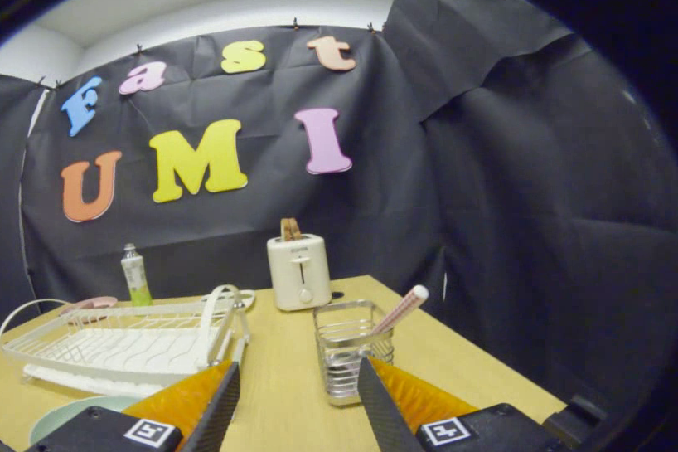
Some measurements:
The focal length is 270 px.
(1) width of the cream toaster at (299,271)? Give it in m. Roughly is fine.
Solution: 0.12 m.
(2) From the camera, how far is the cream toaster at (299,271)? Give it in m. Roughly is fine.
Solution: 0.54 m.
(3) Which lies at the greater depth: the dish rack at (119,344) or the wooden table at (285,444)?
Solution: The dish rack.
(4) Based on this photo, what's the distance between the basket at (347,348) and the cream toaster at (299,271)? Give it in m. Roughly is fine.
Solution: 0.33 m.
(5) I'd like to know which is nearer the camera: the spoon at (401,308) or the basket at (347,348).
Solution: The spoon.
